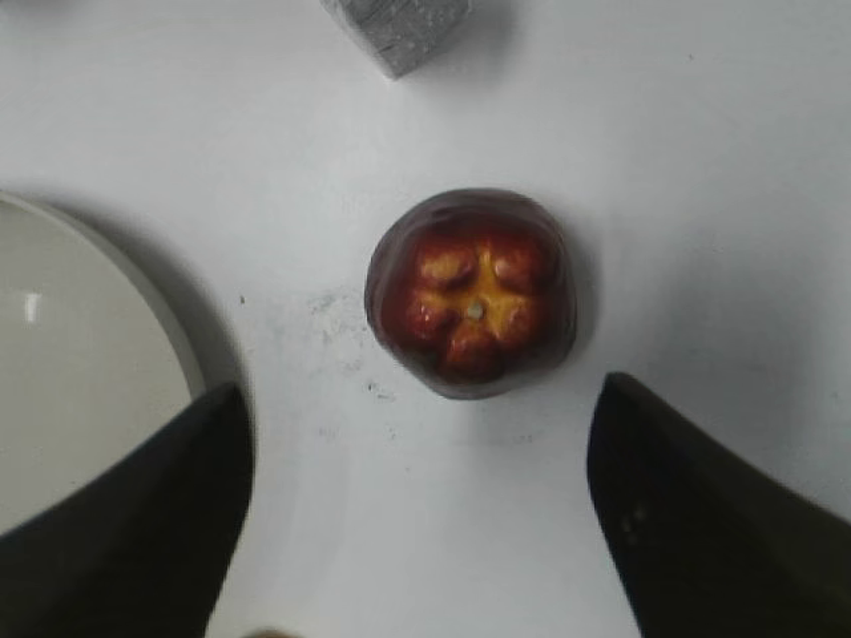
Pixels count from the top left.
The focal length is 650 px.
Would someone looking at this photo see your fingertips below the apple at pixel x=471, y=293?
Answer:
Yes
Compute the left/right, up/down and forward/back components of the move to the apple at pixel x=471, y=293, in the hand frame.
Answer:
Right: 1.4 cm; up: 0.3 cm; forward: 5.6 cm
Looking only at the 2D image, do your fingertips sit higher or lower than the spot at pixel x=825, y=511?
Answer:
Higher
